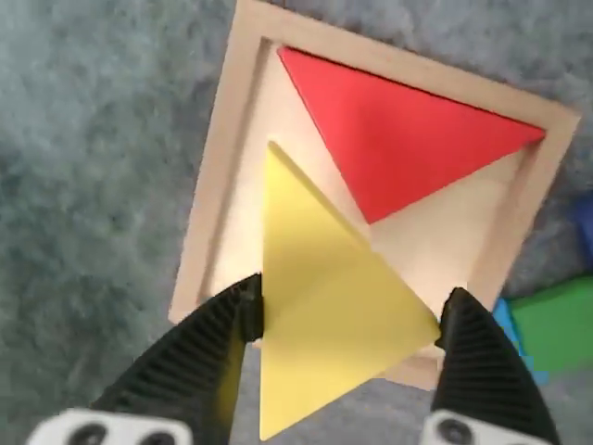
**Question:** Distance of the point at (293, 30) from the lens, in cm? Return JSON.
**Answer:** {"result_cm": 14.0}

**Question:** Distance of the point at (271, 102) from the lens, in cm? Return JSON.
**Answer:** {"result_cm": 15.1}

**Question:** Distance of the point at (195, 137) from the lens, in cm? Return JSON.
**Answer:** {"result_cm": 15.9}

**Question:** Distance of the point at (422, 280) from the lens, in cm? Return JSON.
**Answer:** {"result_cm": 16.8}

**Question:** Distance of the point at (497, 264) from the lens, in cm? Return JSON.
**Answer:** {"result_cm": 15.9}

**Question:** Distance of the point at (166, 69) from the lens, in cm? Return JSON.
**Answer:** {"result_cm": 15.3}

